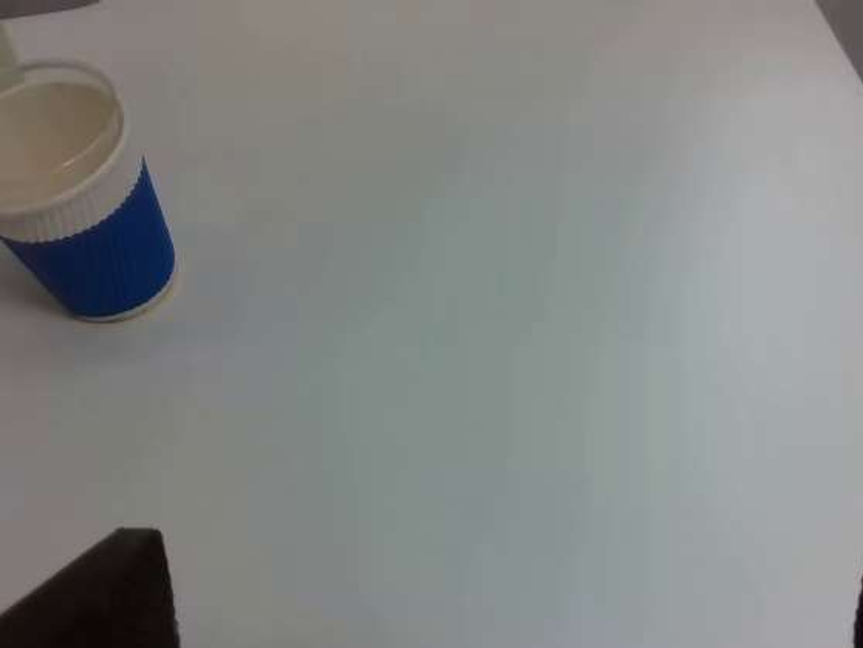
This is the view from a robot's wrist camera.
How far is the blue cup @ <78, 186> displaced sideways from the gripper fingers? Roughly is fine. Reply in plain English. 17 centimeters left to line up with the blue cup @ <78, 186>.
If we only count the gripper's forward direction, how far is the blue cup @ <78, 186> from the fingertips? Roughly is fine. Reply in plain English. 27 centimeters ahead.
